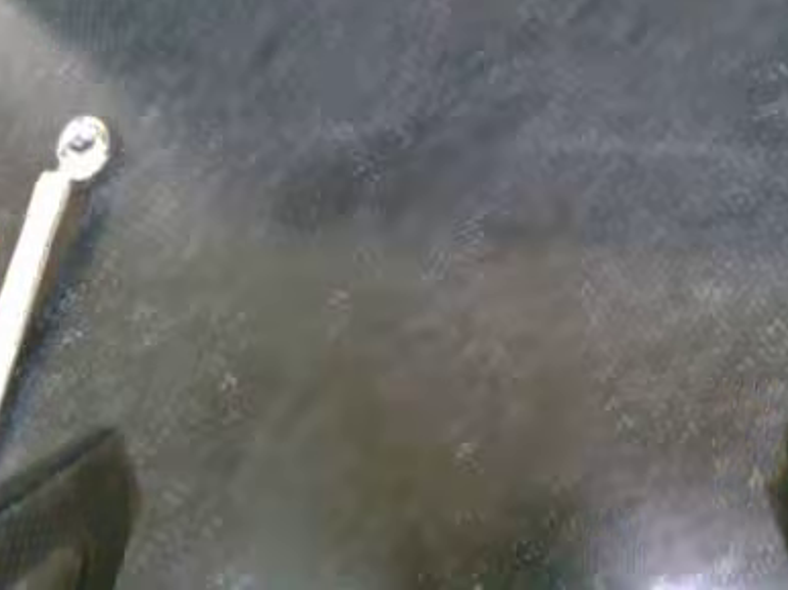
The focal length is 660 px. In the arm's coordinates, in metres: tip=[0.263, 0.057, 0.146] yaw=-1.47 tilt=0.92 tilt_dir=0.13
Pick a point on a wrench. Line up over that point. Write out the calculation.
Wrench: at (9, 339)
Going straight down, the gripper lands at: (474, 511)
Offset right in the picture ≈ -0.181 m
Offset up in the picture ≈ 0.055 m
Picture right, in the arm's axes = (cos(yaw), sin(yaw)) = (cos(-1.47), sin(-1.47)) = (0.101, -0.995)
Picture up, in the arm's axes = (-sin(yaw), cos(yaw)) = (0.995, 0.101)
Move = offset right × picture right + offset up × picture up = -0.181 × (0.101, -0.995) + 0.055 × (0.995, 0.101) = (0.036, 0.186) m
Goal = tip + move = (0.263, 0.057) + (0.036, 0.186) = (0.299, 0.243) m
Length of the move = √(0.036² + 0.186²) = 0.189 m
Already lined up (within 0.02 m)? 0.189 ≥ 0.02, so no
